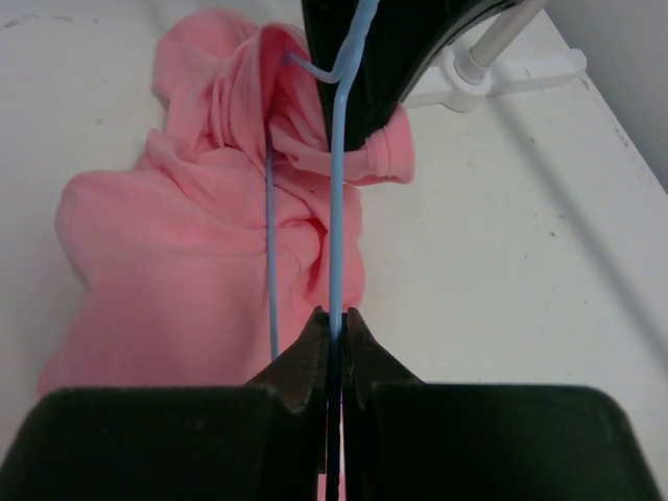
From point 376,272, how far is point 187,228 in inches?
5.79

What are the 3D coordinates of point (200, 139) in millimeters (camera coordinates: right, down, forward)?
(-92, -76, 273)

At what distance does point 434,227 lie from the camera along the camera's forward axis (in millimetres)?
353

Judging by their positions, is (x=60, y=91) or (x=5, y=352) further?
(x=60, y=91)

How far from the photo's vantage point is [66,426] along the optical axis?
3.2 centimetres

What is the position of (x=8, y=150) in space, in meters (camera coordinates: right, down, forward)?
(-0.212, -0.066, 0.261)

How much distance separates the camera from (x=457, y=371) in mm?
314

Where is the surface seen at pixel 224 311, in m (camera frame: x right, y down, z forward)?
(-0.063, 0.032, 0.226)

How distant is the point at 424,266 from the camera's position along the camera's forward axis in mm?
336

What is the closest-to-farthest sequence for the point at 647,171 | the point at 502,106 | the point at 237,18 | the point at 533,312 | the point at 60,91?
the point at 60,91 → the point at 237,18 → the point at 533,312 → the point at 502,106 → the point at 647,171

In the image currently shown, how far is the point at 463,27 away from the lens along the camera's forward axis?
0.626 feet

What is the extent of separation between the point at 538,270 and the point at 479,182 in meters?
0.098

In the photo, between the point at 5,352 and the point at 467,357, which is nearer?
the point at 5,352

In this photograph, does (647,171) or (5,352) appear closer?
(5,352)

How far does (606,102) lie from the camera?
54.6 cm

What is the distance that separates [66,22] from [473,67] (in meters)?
0.337

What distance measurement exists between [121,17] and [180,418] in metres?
0.385

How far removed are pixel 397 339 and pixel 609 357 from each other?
0.697 ft

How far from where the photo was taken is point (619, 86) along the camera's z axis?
0.531m

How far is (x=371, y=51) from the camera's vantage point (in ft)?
0.615

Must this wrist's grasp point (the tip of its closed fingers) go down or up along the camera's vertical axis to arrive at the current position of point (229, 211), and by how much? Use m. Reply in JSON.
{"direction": "up", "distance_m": 0.049}

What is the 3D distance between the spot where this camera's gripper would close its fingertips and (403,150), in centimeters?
9.5

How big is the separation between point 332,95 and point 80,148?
0.190 m

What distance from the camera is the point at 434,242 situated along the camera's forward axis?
1.139 ft

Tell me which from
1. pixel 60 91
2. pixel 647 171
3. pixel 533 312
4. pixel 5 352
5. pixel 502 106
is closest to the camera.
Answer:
pixel 5 352

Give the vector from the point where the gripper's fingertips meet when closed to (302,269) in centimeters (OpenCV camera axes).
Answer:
(-2.0, -1.3, 10.2)

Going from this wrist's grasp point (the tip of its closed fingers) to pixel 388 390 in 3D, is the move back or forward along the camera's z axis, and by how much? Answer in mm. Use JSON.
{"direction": "back", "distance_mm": 114}
